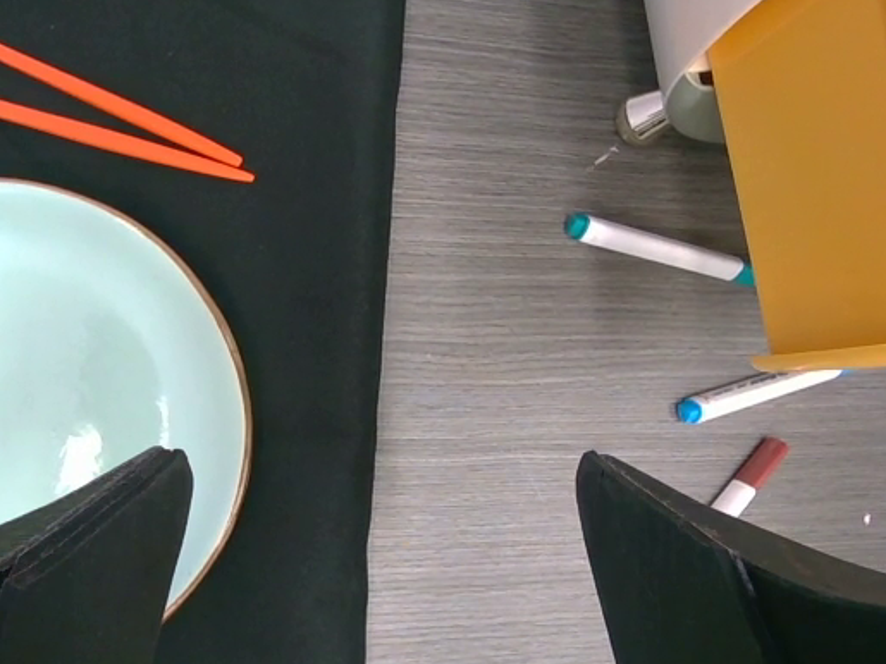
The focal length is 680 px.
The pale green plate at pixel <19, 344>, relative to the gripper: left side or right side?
left
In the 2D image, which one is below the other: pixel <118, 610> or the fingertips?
pixel <118, 610>
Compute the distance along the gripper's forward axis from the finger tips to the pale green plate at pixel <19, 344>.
4.3 inches
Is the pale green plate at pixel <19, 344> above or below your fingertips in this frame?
above
